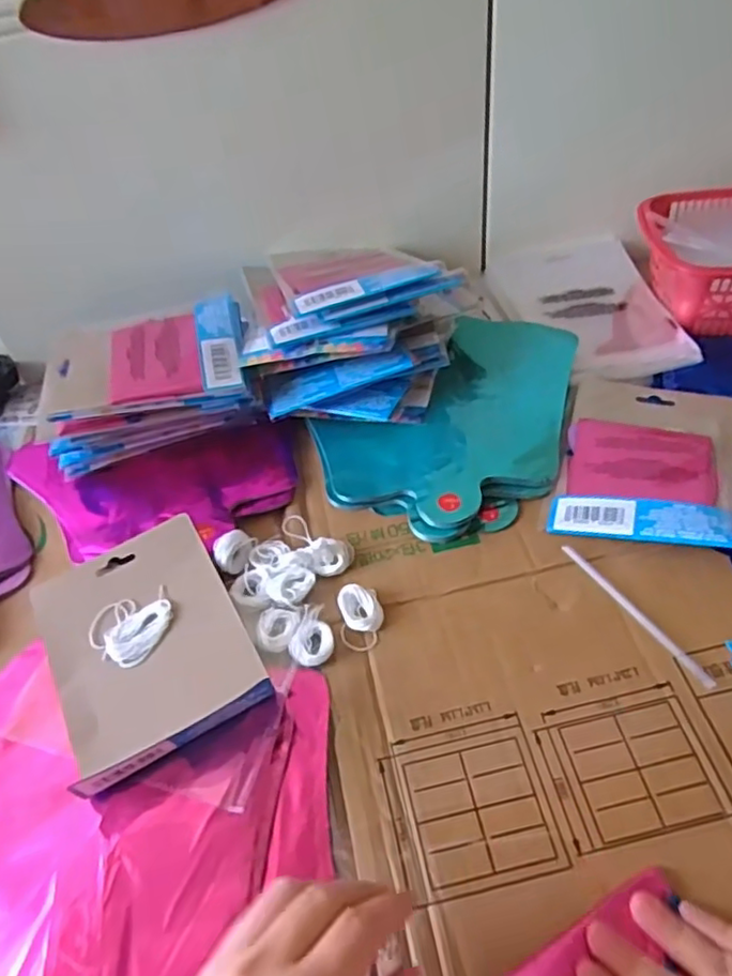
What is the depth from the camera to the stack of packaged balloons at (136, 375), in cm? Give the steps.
Edges: (40, 415), (242, 363)
Physical size parallel to the image plane ≈ 16.7 cm
Size in the image = √((242 − 40)² + (415 − 363)²) = 209 px
Focal length ≈ 680 px
Depth = focal length × physical size ÷ size in the image = 680 × 16.7 ÷ 209 = 54.3 cm
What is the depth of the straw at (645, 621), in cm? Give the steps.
Edges: (561, 546), (714, 687)
Physical size parallel to the image plane ≈ 12.5 cm
Size in the image = √((714 − 561)² + (687 − 546)²) = 208 px
Depth = focal length × physical size ÷ size in the image = 680 × 12.5 ÷ 208 = 40.9 cm
